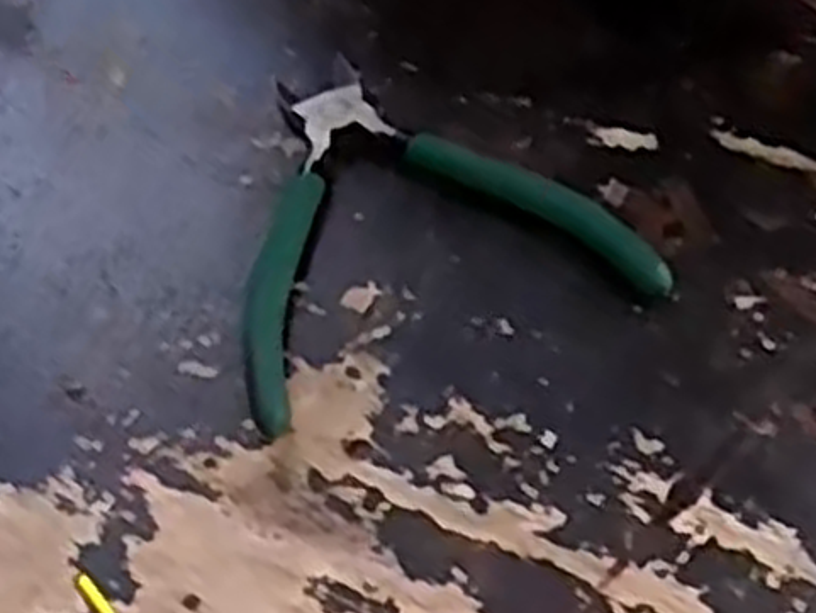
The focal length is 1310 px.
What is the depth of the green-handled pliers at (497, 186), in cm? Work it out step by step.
Edge pixels: (249, 274), (672, 272)
Real span across the line of sight ≈ 13.9 cm
Apparent span = sqrt((672 - 249)^2 + (274 - 272)^2) = 423 px
Depth = focal length * real span / apparent span = 1310 * 13.9 / 423 = 43.0 cm
